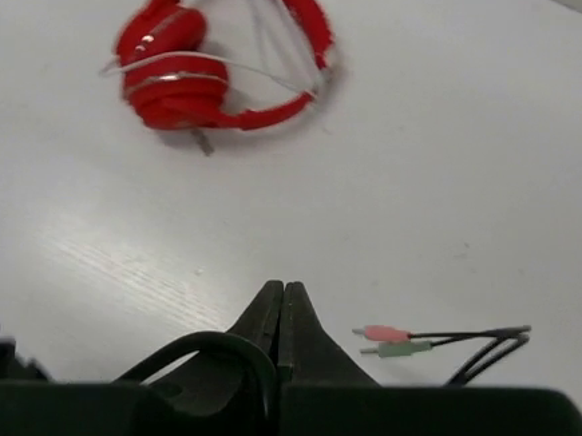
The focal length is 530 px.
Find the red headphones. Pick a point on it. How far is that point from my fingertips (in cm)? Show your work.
Where the fingertips would meet: at (284, 292), depth ≈ 14.9 cm
Red headphones: at (175, 84), depth ≈ 42.7 cm
Ahead = object depth − fingertip depth = 42.7 − 14.9 = 27.8 cm
Right of the fingertips ≈ -9.9 cm
Down from the fingertips ≈ -13.3 cm
Distance = √(ahead² + right² + down²) = √(27.8² + (-9.9)² + (-13.3)²) = 32.4 cm
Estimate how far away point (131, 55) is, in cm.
43.7
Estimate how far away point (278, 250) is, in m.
0.47
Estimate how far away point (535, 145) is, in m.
0.50
